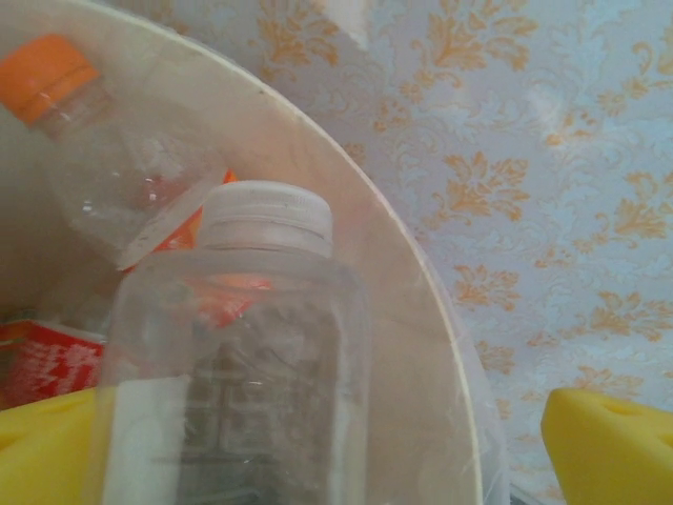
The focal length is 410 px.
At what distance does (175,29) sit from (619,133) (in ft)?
0.821

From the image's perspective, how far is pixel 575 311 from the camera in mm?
294

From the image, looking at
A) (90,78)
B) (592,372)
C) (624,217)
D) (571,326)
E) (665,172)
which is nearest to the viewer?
(90,78)

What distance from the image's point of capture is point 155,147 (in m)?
0.170

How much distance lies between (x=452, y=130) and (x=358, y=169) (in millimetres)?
87

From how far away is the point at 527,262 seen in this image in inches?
10.97

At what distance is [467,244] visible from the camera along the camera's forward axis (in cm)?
28.6

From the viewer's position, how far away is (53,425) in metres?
0.071

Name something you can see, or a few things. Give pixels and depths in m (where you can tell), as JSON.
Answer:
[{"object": "orange-capped bottle", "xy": [47, 74], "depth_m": 0.137}, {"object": "clear white-capped bottle", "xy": [263, 347]}]

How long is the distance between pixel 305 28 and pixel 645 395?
1.229 ft

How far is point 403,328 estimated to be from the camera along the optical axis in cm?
16.7

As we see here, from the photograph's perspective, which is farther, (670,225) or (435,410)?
(670,225)

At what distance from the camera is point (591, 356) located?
0.322m

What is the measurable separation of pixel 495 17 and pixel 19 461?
22.0cm

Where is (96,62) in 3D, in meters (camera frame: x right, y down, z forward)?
(-0.086, -0.070, 0.149)

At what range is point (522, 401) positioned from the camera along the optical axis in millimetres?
404

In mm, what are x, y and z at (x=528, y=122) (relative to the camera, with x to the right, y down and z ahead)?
(102, -67, 212)

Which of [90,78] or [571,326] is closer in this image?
[90,78]
